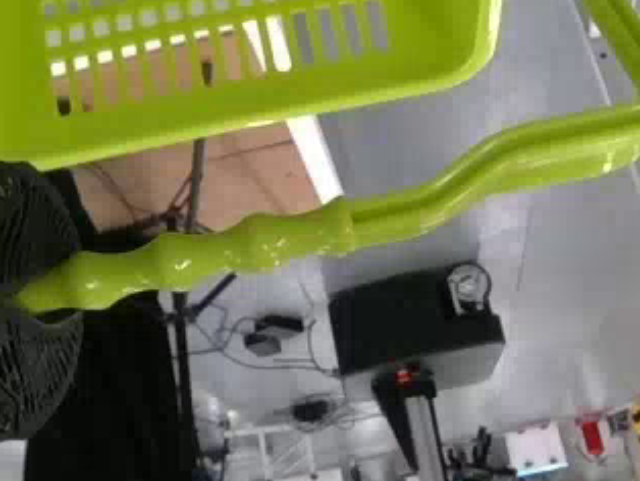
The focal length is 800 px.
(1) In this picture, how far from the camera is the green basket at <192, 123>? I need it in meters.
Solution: Approximately 0.379 meters
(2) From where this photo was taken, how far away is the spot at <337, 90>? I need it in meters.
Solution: Approximately 0.375 meters
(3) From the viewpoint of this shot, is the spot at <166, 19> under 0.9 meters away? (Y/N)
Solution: Y
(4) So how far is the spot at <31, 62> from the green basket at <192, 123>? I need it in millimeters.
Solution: Approximately 86 millimeters
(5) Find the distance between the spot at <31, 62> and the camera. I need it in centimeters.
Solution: Approximately 39.4 centimeters
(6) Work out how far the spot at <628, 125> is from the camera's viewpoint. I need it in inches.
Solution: Approximately 8.1 inches
